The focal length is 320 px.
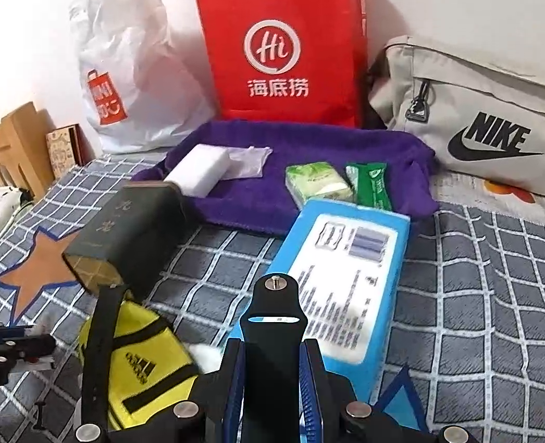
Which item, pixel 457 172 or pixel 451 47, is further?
pixel 457 172

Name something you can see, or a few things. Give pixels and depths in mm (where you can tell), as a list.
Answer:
- blue star (391, 412)
- purple towel (318, 145): 457 mm
- white block (197, 167): 386 mm

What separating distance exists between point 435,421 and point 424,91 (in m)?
0.389

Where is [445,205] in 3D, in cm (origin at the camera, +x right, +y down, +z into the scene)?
(20.1, -2.4, 33.7)

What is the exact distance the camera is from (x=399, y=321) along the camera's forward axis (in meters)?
0.232

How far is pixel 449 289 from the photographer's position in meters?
0.246

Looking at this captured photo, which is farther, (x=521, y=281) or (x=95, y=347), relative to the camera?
(x=521, y=281)

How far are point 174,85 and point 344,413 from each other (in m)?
0.522

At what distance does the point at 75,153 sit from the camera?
0.817 meters

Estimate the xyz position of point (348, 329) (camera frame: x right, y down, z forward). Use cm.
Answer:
(4.4, 6.1, 17.3)

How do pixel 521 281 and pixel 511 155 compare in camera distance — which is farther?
pixel 511 155

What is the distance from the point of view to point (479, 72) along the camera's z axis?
32.9 cm

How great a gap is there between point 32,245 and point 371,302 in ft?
1.507

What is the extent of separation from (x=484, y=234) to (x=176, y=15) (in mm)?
636

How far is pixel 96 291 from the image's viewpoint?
0.931 ft

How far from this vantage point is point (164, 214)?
305 millimetres

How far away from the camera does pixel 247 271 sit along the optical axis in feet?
0.964

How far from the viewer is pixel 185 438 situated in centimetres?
6.2
